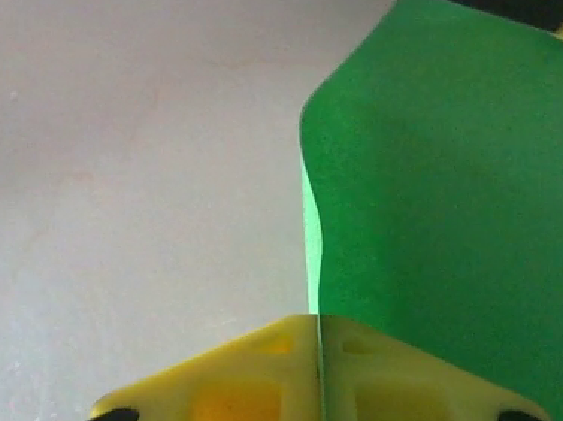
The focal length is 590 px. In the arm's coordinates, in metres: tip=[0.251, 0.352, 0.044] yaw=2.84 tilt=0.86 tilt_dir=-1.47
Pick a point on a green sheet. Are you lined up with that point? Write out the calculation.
Green sheet: pixel (560, 217)
Going straight down, the gripper lands at: (383, 340)
Error right in the picture ≈ 0.037 m
Error up in the picture ≈ 0.023 m
Picture right, in the arm's axes = (cos(yaw), sin(yaw)) = (cos(2.84), sin(2.84)) = (-0.955, 0.297)
Picture up, in the arm's axes = (-sin(yaw), cos(yaw)) = (-0.297, -0.955)
Move = error right × picture right + error up × picture up = 0.037 × (-0.955, 0.297) + 0.023 × (-0.297, -0.955) = (-0.042, -0.011) m
Target = tip + move = (0.251, 0.352) + (-0.042, -0.011) = (0.209, 0.341) m
Distance to move = √((-0.042)² + (-0.011)²) = 0.043 m
Lined up (within 0.02 m)? 0.043 ≥ 0.02, so no
